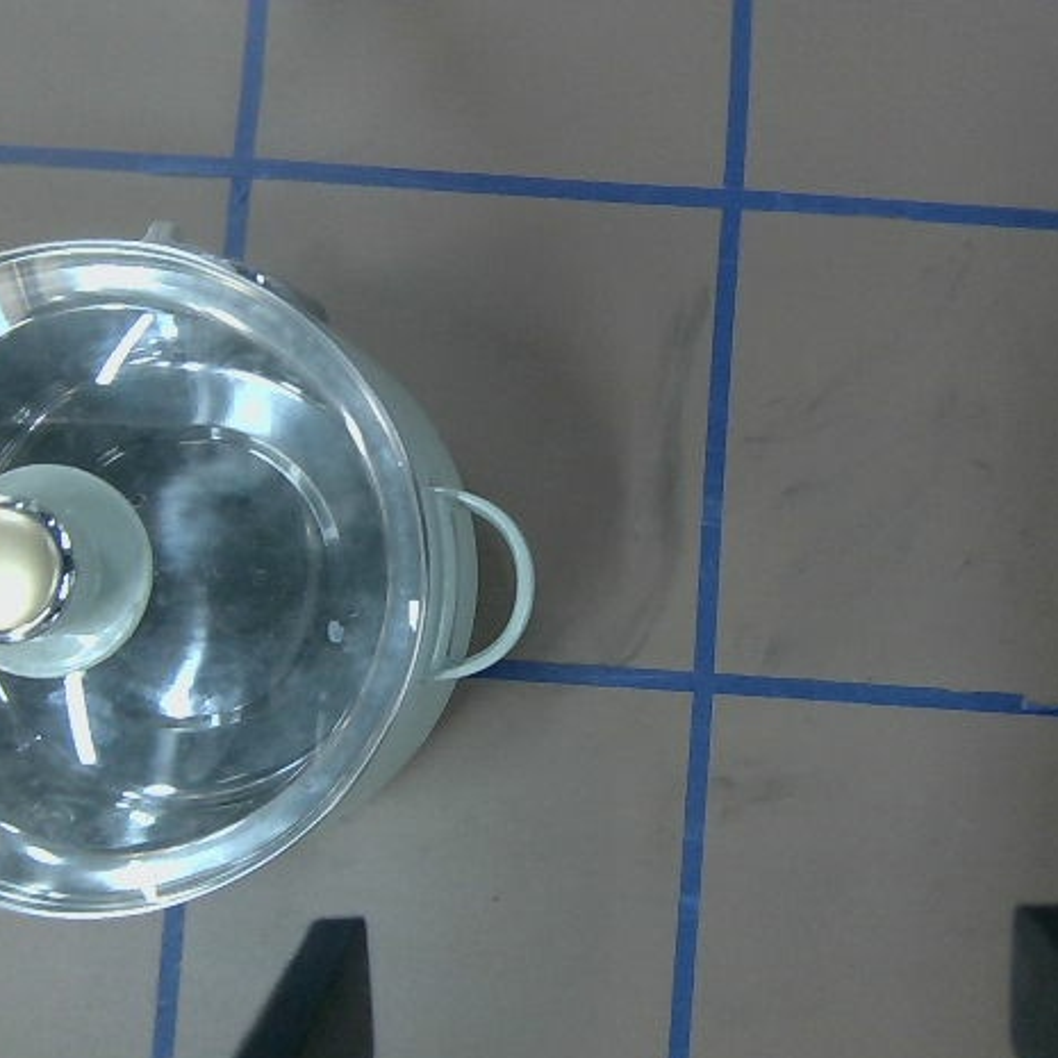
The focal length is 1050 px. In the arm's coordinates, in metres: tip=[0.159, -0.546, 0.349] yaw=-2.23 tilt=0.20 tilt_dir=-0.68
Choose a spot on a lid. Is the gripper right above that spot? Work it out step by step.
Lid: pixel (212, 706)
Going straight down, the gripper lands at: (630, 744)
Gap right in the picture ≈ -0.158 m
Gap up in the picture ≈ 0.027 m
Picture right, in the arm's axes = (cos(yaw), sin(yaw)) = (cos(-2.23), sin(-2.23)) = (-0.612, -0.790)
Picture up, in the arm's axes = (-sin(yaw), cos(yaw)) = (0.790, -0.612)
Move = gap right · picture right + gap up · picture up = -0.158 · (-0.612, -0.790) + 0.027 · (0.790, -0.612) = (0.118, 0.108) m
Target = tip + move = (0.159, -0.546) + (0.118, 0.108) = (0.277, -0.438) m
Length of the move = √(0.118² + 0.108²) = 0.160 m
Lined up (within 0.02 m)? 0.160 ≥ 0.02, so no
